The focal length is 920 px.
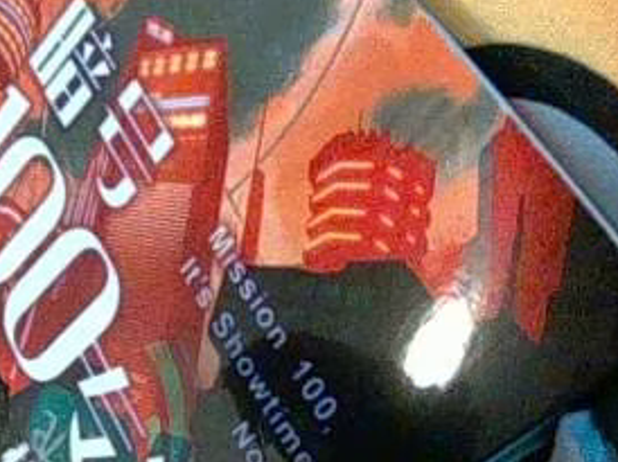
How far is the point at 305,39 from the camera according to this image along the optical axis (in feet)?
0.362

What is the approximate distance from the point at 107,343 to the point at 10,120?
1.53 inches

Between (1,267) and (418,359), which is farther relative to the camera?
(1,267)

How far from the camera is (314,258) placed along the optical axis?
0.108 m

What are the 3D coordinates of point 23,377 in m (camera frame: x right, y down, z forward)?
(-0.043, 0.022, 0.133)

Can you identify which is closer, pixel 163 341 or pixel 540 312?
pixel 540 312

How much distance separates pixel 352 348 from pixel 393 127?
0.083ft

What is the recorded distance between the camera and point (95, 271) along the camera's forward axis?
0.420 ft

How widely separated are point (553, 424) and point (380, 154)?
0.035m

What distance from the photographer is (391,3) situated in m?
0.104

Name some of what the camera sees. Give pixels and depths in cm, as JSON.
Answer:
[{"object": "book", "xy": [134, 231], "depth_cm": 12.5}]

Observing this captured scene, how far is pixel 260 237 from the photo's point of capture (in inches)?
4.45

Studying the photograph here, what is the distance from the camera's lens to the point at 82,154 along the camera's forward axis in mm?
130

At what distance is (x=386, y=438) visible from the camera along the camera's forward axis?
0.334ft

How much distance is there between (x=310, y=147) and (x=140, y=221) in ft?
0.094

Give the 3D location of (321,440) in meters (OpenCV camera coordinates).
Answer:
(0.001, 0.025, 0.106)

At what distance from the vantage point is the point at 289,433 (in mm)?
109
